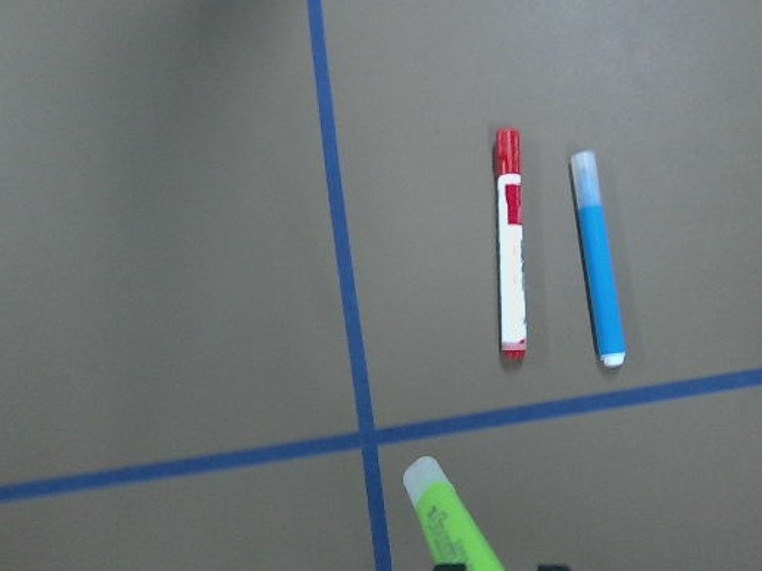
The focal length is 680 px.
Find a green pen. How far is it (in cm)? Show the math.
Pixel: (453, 537)
Edge pixels: (429, 547), (473, 520)
Apparent size = √((473 − 429)² + (547 − 520)²) = 52 px
Physical size ≈ 1.5 cm
Distance from the camera = focal length × physical size / apparent size = 680 × 1.5 / 52 = 19.6 cm
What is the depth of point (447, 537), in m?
0.191
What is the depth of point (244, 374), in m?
0.433
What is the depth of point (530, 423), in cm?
41.7
